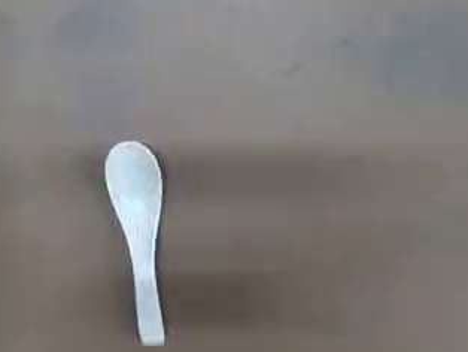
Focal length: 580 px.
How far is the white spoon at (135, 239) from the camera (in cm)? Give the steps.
Physical size: about 13.1 cm
Endpoints: (134, 140), (136, 324)
Size in the image = sqrt((136 - 134)^2 + (324 - 140)^2) = 184 px
Distance = focal length * physical size / size in the image = 580 * 13.1 / 184 = 41.3 cm
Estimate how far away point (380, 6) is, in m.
0.355
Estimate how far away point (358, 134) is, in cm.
37.6
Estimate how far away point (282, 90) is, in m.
0.369
